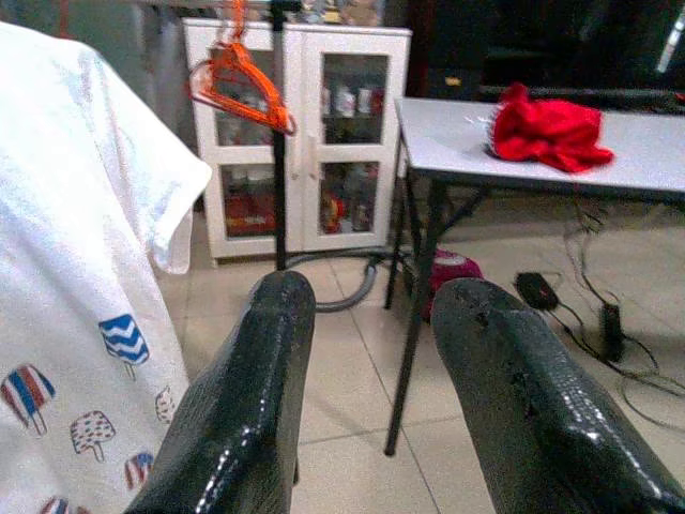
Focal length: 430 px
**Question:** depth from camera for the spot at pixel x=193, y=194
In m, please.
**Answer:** 0.439 m

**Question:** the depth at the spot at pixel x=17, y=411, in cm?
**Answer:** 31.9 cm

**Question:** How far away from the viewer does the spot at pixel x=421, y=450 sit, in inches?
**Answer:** 37.2 in

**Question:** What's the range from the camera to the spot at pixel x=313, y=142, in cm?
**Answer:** 149.3 cm

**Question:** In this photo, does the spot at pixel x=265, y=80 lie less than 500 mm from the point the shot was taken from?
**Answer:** No

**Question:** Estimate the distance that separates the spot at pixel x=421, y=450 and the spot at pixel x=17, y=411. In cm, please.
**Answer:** 81.6 cm

